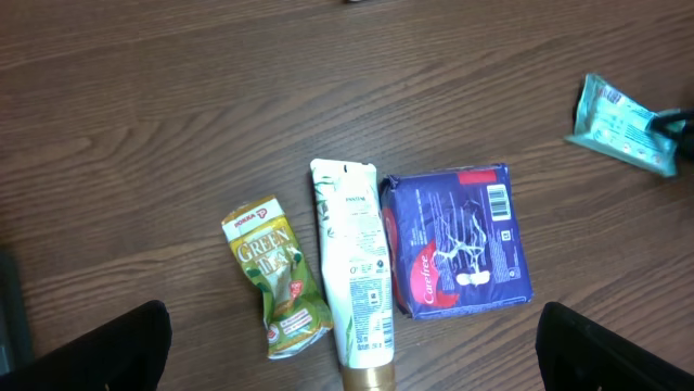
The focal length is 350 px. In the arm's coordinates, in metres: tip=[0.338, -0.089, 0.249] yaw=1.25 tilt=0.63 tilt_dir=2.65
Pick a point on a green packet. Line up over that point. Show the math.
Green packet: at (261, 239)
Where the gripper would land: (314, 275)
Offset right in the picture ≈ -0.046 m
Offset up in the picture ≈ 0.030 m
Picture right, in the arm's axes = (cos(yaw), sin(yaw)) = (cos(1.25), sin(1.25)) = (0.315, 0.949)
Picture up, in the arm's axes = (-sin(yaw), cos(yaw)) = (-0.949, 0.315)
Move = offset right * picture right + offset up * picture up = -0.046 * (0.315, 0.949) + 0.030 * (-0.949, 0.315) = (-0.043, -0.034) m
New position = tip + move = (0.338, -0.089) + (-0.043, -0.034) = (0.295, -0.123) m
Length of the move = sqrt((-0.043)^2 + (-0.034)^2) = 0.055 m
Lined up already (within 0.02 m)? 0.055 >= 0.02, so no
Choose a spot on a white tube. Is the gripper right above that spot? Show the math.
White tube: at (355, 266)
Where the gripper would land: (314, 275)
Offset right in the picture ≈ 0.036 m
Offset up in the picture ≈ 0.008 m
Picture right, in the arm's axes = (cos(yaw), sin(yaw)) = (cos(1.25), sin(1.25)) = (0.315, 0.949)
Picture up, in the arm's axes = (-sin(yaw), cos(yaw)) = (-0.949, 0.315)
Move = offset right * picture right + offset up * picture up = 0.036 * (0.315, 0.949) + 0.008 * (-0.949, 0.315) = (0.004, 0.037) m
New position = tip + move = (0.338, -0.089) + (0.004, 0.037) = (0.342, -0.052) m
Length of the move = sqrt(0.004^2 + 0.037^2) = 0.037 m
Lined up (within 0.02 m)? 0.037 >= 0.02, so no
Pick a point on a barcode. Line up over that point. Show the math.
Barcode: at (500, 205)
Where the gripper would land: (314, 275)
Offset right in the picture ≈ 0.165 m
Offset up in the picture ≈ 0.063 m
Picture right, in the arm's axes = (cos(yaw), sin(yaw)) = (cos(1.25), sin(1.25)) = (0.315, 0.949)
Picture up, in the arm's axes = (-sin(yaw), cos(yaw)) = (-0.949, 0.315)
Move = offset right * picture right + offset up * picture up = 0.165 * (0.315, 0.949) + 0.063 * (-0.949, 0.315) = (-0.008, 0.176) m
New position = tip + move = (0.338, -0.089) + (-0.008, 0.176) = (0.330, 0.087) m
Length of the move = sqrt((-0.008)^2 + 0.176^2) = 0.176 m
Lined up already (within 0.02 m)? 0.176 >= 0.02, so no
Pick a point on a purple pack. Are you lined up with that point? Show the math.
Purple pack: at (461, 276)
Where the gripper would land: (314, 275)
Offset right in the picture ≈ 0.127 m
Offset up in the picture ≈ 0.001 m
Picture right, in the arm's axes = (cos(yaw), sin(yaw)) = (cos(1.25), sin(1.25)) = (0.315, 0.949)
Picture up, in the arm's axes = (-sin(yaw), cos(yaw)) = (-0.949, 0.315)
Move = offset right * picture right + offset up * picture up = 0.127 * (0.315, 0.949) + 0.001 * (-0.949, 0.315) = (0.039, 0.121) m
New position = tip + move = (0.338, -0.089) + (0.039, 0.121) = (0.377, 0.032) m
Length of the move = sqrt(0.039^2 + 0.121^2) = 0.127 m
Lined up (within 0.02 m)? 0.127 >= 0.02, so no
